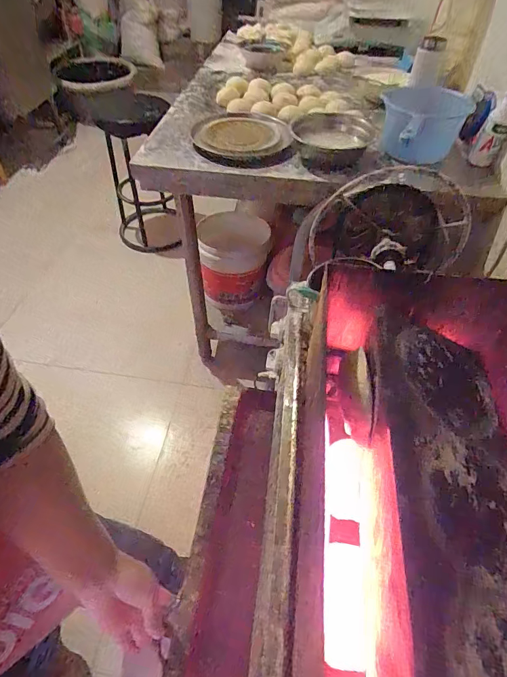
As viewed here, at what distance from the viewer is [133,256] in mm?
1745

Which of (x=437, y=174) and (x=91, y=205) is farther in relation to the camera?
(x=91, y=205)

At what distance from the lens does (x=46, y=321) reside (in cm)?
144.5

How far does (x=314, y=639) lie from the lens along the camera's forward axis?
1.297ft

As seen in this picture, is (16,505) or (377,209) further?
(377,209)

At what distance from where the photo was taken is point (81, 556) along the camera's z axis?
15.95 inches

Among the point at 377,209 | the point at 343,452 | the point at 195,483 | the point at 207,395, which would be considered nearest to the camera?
the point at 343,452

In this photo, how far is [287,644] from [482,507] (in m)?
0.250

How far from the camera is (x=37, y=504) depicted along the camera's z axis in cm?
37.4

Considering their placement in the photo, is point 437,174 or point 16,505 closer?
point 16,505

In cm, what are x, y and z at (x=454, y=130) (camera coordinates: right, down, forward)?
(43.2, -44.7, 81.2)

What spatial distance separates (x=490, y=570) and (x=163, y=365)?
3.923 feet

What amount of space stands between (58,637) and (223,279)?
41.68 inches

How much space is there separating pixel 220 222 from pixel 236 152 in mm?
580

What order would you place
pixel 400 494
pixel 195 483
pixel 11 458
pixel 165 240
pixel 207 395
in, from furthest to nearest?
pixel 165 240 → pixel 207 395 → pixel 195 483 → pixel 400 494 → pixel 11 458

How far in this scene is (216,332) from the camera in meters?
1.336

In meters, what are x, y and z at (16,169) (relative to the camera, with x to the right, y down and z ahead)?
(-1.358, -0.966, 2.163)

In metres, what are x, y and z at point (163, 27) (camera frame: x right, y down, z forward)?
(-0.546, -1.874, 2.275)

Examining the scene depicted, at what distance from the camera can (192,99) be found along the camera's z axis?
1.026 m

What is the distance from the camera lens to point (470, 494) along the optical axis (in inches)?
15.17

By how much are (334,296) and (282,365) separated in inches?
7.22

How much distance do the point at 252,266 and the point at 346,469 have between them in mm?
749

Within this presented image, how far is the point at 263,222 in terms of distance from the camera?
1296 millimetres
